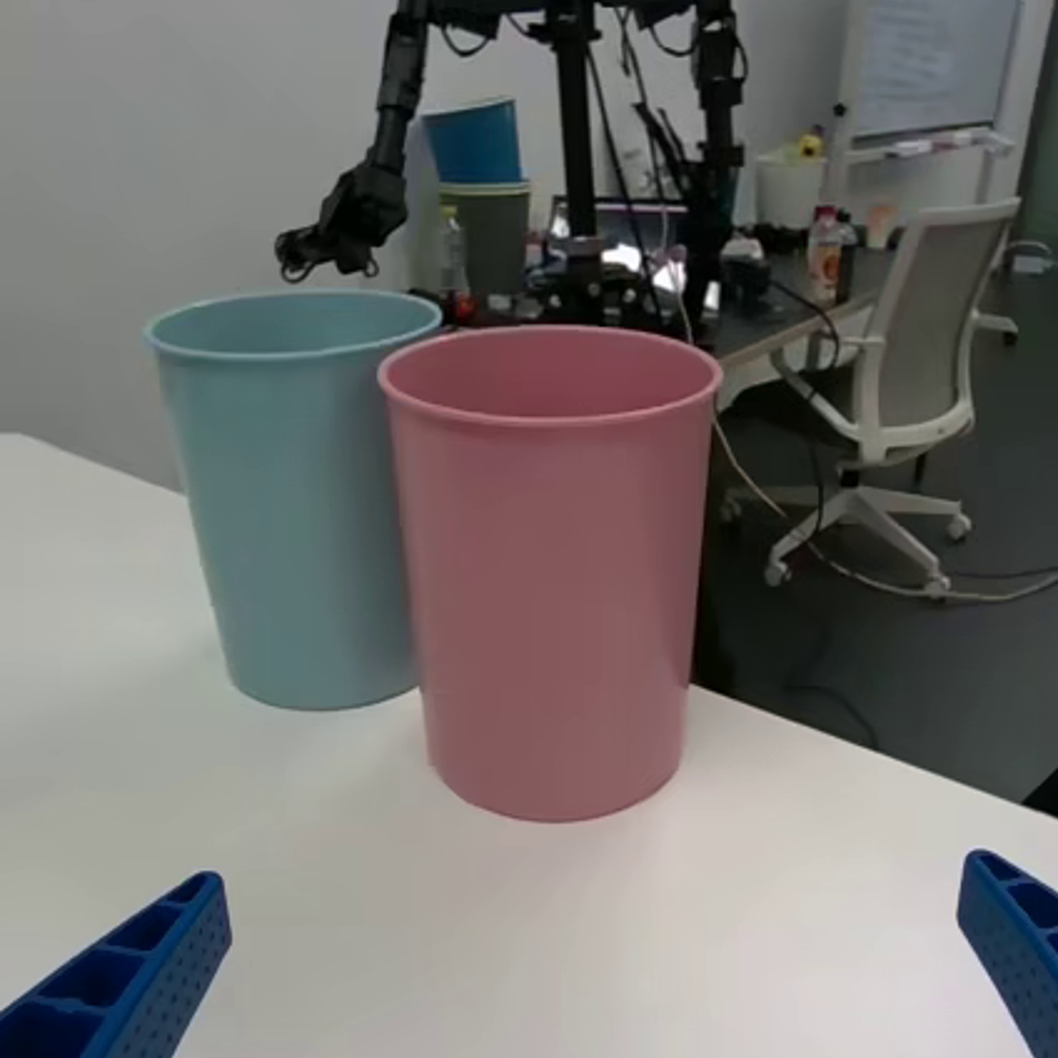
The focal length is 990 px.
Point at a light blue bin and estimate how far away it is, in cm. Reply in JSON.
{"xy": [280, 437], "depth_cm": 51.3}
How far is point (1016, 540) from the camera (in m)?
2.837
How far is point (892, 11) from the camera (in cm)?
314.1
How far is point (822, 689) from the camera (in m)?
2.181
